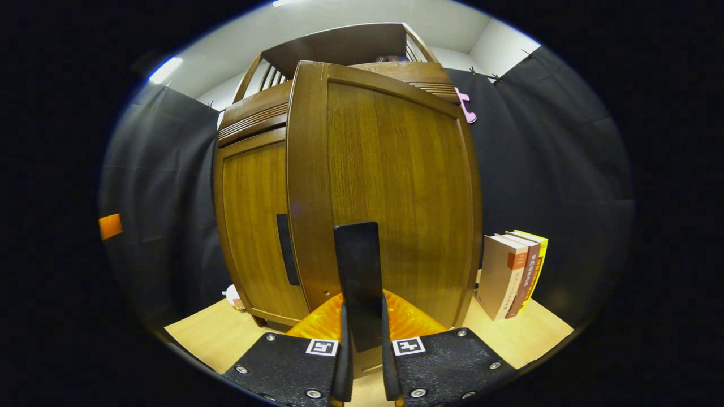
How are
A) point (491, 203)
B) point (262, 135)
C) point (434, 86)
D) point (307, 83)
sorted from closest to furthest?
point (307, 83)
point (434, 86)
point (262, 135)
point (491, 203)

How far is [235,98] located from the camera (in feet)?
1.128

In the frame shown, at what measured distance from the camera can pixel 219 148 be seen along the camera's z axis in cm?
33.8

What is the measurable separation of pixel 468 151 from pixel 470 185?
68 mm

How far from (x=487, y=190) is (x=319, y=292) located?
3.155 feet

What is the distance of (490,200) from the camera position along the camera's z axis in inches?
31.00

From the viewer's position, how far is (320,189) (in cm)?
16.0

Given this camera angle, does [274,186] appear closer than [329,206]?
No

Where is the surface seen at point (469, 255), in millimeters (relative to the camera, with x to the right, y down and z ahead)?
(193, 99, 279)

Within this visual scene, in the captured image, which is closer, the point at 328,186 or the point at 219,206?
the point at 328,186

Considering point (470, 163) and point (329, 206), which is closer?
point (329, 206)

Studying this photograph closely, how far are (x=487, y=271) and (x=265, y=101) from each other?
854 mm

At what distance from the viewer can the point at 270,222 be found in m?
0.332

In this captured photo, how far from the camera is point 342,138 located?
17.1 cm

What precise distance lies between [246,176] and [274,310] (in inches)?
15.34

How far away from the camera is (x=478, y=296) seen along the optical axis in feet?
1.635

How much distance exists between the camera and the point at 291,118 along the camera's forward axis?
0.465 ft

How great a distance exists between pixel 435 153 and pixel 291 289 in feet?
1.328

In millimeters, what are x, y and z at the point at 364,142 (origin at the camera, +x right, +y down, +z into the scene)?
(1, -80, 184)

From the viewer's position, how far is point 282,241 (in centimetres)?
30.4

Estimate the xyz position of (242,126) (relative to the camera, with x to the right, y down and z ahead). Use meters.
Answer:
(-0.295, -0.224, 0.326)

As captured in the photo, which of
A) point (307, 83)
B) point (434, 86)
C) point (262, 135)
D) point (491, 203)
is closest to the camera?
point (307, 83)

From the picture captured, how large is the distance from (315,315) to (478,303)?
0.668m
